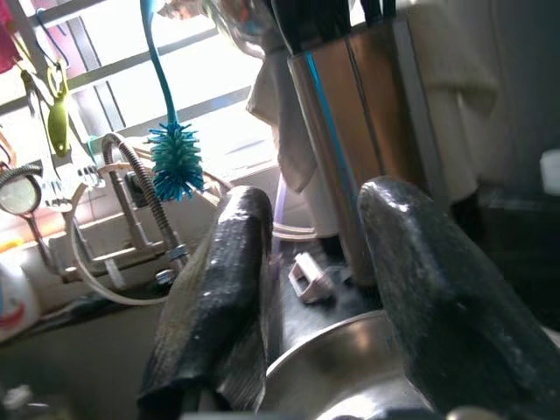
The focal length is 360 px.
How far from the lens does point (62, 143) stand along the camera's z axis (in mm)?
491

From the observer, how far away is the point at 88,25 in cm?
57.5

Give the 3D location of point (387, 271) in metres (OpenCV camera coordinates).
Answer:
(0.025, 0.015, 0.080)

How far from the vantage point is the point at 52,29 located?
546mm

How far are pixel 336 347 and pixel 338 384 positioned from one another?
0.88 inches

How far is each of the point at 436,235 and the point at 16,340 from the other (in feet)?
2.29

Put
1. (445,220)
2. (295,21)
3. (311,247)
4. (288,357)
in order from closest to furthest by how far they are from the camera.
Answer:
(445,220) < (288,357) < (295,21) < (311,247)

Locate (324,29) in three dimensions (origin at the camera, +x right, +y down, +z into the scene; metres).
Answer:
(0.042, -0.162, 0.315)

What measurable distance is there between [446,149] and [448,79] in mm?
74

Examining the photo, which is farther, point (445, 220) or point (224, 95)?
point (224, 95)

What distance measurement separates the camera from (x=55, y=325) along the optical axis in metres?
0.55

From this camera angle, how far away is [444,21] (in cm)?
36.3

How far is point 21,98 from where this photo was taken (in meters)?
0.54

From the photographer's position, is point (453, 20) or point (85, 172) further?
point (85, 172)

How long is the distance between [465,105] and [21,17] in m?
0.62

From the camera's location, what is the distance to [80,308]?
0.55m

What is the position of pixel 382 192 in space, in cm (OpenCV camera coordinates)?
(2.5, -0.4, 8.4)

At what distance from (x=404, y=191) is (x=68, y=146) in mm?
536

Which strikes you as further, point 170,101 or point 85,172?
point 85,172

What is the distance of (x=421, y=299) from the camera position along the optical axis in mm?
62

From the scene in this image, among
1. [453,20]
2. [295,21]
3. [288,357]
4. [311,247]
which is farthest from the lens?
[311,247]

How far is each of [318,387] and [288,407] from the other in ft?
0.08

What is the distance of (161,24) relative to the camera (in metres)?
0.46
